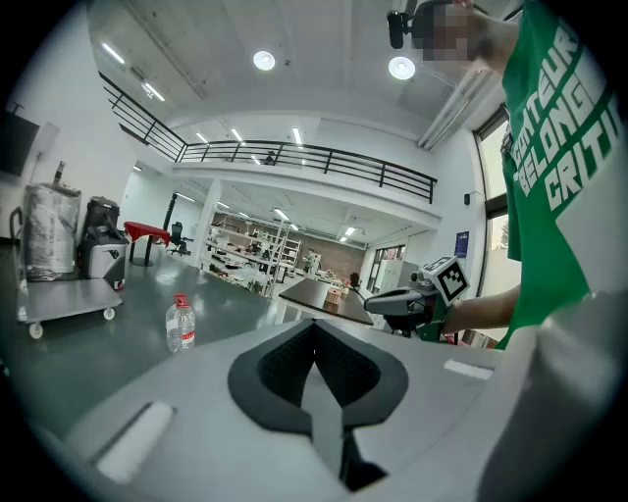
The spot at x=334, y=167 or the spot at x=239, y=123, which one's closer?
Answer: The spot at x=334, y=167 is closer to the camera.
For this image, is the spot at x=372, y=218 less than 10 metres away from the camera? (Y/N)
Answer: Y
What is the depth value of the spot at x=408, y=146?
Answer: It's roughly 3.13 metres from the lens.
